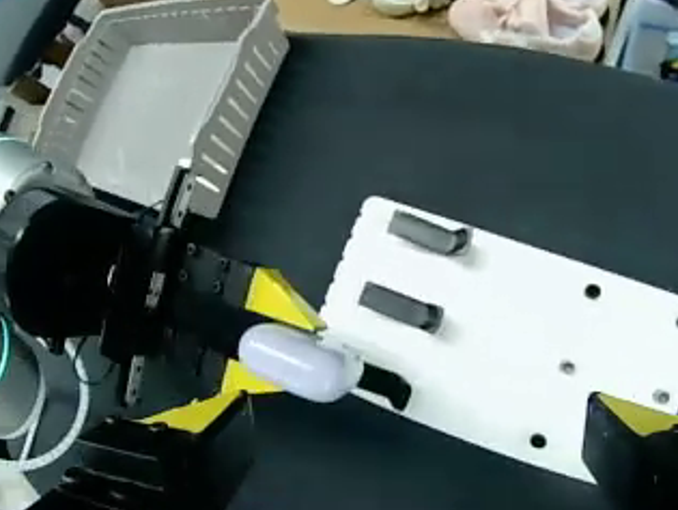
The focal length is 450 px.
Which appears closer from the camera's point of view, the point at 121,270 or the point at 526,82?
the point at 121,270

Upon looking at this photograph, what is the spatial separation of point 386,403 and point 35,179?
0.981 ft

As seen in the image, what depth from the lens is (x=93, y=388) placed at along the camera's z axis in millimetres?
480

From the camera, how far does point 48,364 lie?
1.723 ft

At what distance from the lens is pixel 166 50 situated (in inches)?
22.21

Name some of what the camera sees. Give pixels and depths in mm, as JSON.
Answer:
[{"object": "white board", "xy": [560, 336], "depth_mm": 305}, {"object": "earbud case", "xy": [295, 364], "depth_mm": 178}]

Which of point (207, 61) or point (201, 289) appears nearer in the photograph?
point (201, 289)

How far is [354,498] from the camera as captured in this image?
1.134ft

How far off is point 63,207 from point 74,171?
0.105m

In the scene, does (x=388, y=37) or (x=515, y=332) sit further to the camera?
(x=388, y=37)

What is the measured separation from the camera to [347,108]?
1.404 feet

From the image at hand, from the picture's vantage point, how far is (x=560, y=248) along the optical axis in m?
0.326

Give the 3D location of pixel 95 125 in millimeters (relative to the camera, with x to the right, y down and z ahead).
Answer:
(-369, -182, 588)

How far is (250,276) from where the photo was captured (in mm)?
204

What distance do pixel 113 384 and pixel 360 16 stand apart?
713 mm

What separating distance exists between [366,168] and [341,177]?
0.025 m

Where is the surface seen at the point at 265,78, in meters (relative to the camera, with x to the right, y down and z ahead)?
(-0.083, -0.186, 0.456)

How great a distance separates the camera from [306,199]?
420 millimetres
